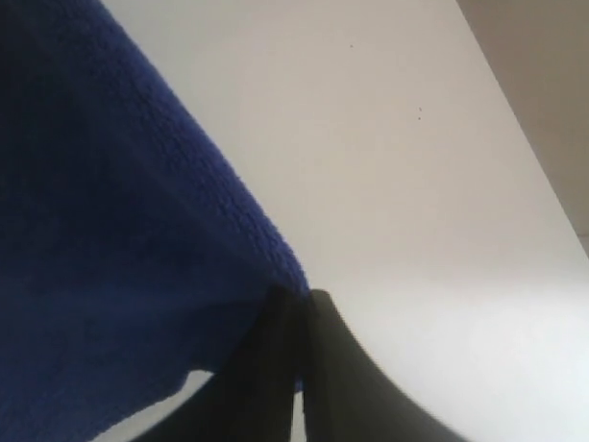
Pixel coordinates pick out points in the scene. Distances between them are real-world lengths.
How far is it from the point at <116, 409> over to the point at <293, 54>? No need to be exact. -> 8 inches.
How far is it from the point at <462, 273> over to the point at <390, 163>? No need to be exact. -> 3 inches.
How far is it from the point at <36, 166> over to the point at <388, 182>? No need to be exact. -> 7 inches.
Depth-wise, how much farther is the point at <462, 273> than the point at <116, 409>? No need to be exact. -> 6 inches.
